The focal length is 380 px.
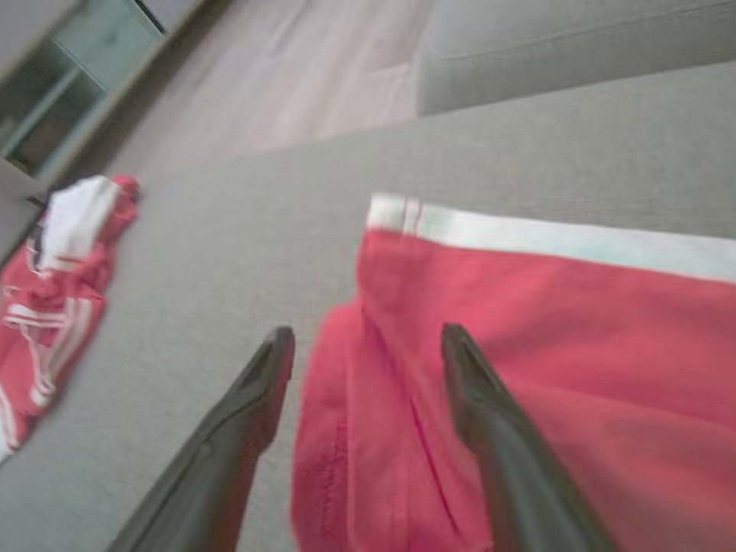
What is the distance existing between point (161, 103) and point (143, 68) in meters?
0.17

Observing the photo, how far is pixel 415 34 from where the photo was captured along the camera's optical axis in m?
1.15

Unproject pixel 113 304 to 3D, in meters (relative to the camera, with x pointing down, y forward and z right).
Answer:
(0.025, 0.326, -0.225)

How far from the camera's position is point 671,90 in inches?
8.16

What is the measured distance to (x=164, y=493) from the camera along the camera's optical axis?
0.06 meters

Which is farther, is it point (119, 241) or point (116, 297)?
point (119, 241)

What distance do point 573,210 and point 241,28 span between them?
2295 mm

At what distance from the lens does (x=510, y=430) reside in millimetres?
71

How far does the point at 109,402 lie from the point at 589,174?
1.086 feet

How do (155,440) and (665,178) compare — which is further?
(155,440)

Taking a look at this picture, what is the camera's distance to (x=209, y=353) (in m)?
0.23

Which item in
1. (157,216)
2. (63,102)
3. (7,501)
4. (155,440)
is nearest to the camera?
(155,440)

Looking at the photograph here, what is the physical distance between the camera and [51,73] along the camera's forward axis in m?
1.64

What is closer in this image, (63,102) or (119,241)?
(119,241)

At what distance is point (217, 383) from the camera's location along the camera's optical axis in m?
0.22

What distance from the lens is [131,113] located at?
6.847 ft

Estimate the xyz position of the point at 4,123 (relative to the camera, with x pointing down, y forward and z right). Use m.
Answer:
(-0.640, 1.537, -1.516)

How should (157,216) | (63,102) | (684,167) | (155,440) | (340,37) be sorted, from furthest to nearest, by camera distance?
(63,102)
(340,37)
(157,216)
(155,440)
(684,167)

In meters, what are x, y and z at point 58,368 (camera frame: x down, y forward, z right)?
(0.075, 0.292, -0.252)

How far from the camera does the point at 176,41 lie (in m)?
2.39

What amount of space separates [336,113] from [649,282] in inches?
43.03

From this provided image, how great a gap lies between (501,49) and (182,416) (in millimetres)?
404

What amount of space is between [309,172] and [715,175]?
0.809 feet
